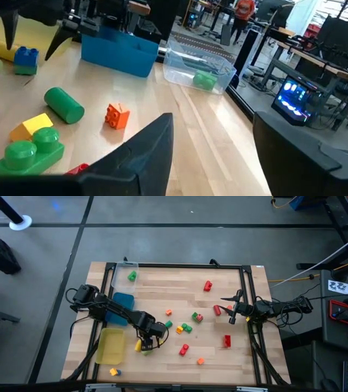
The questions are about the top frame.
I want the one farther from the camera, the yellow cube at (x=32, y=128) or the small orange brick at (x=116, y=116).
the small orange brick
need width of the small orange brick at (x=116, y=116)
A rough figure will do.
4 centimeters
